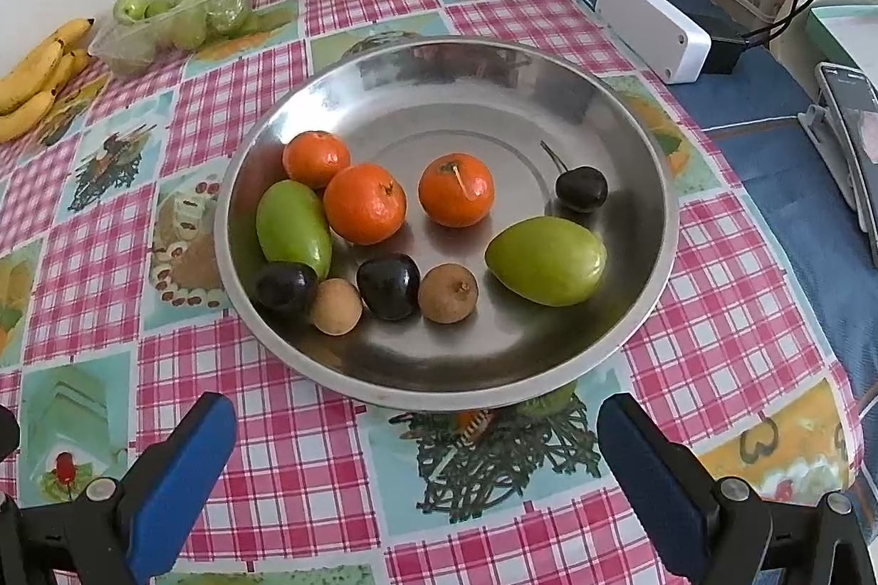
How wide is the small brown fruit at pixel (449, 289) where the fingers would close on it? 2.4 cm.
Tell me how far into the scene the steel bowl at pixel (414, 103) sits, measured from the camera. 26.6 cm.
